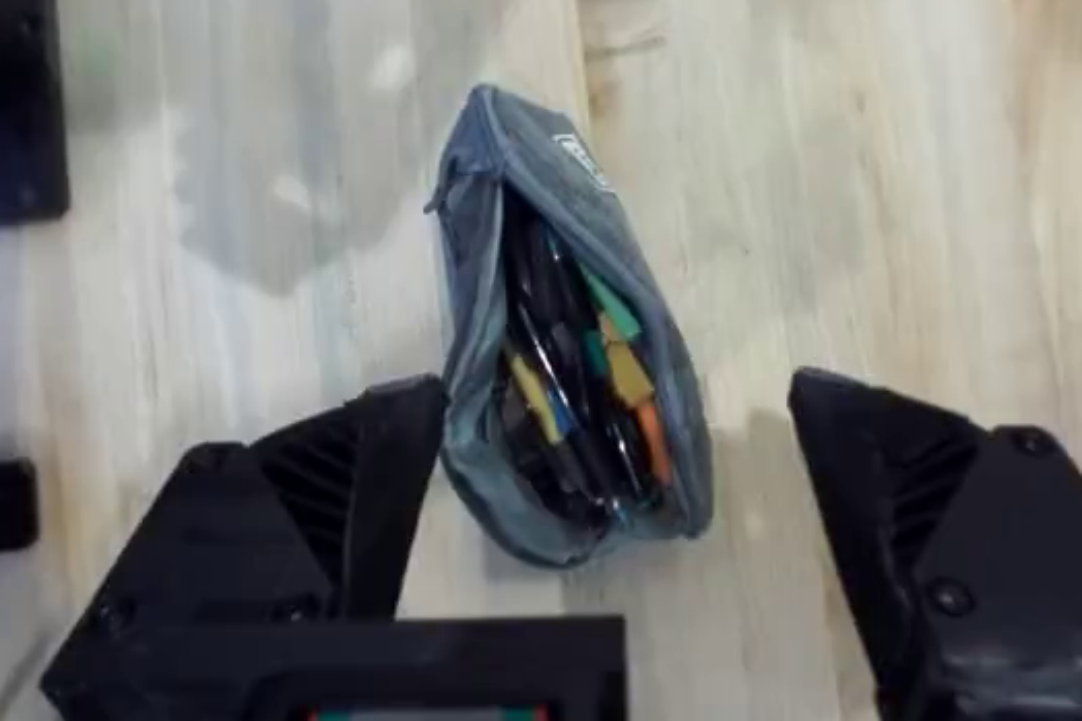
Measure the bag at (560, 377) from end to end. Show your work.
Real size ≈ 22.1 cm
Edge pixels: (499, 89), (598, 552)
Size in the image = √((598 - 499)² + (552 - 89)²) = 473 px
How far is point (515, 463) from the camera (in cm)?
36.8
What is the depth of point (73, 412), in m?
0.41
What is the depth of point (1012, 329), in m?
0.40
